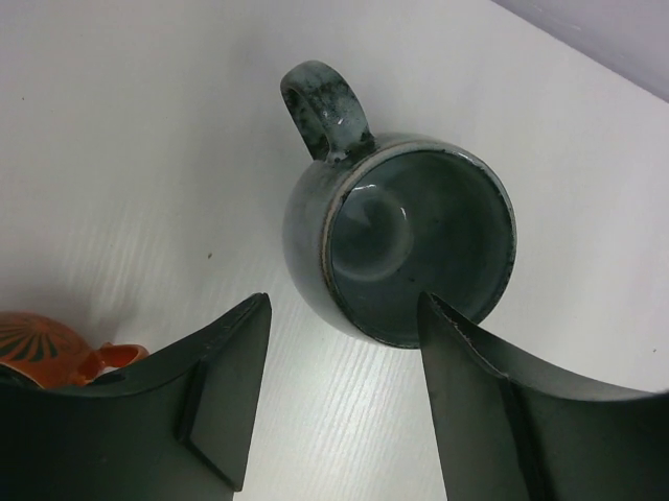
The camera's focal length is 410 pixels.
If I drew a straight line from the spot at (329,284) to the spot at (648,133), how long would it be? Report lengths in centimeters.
26.0
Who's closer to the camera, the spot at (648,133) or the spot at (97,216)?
spot at (97,216)
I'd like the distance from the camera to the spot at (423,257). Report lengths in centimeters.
21.7
